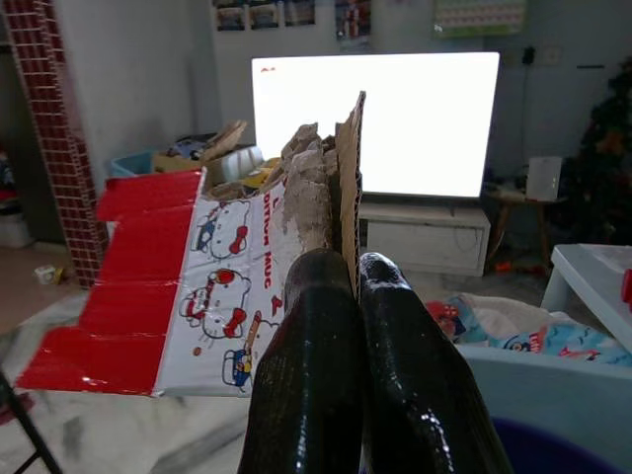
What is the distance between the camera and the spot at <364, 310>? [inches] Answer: 2.8 in
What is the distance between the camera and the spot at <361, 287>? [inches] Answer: 3.1 in
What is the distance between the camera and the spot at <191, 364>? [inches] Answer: 5.8 in
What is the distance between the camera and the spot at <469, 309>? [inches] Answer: 48.1 in
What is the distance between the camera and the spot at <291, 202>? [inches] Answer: 5.4 in
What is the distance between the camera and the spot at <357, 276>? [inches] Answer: 3.3 in
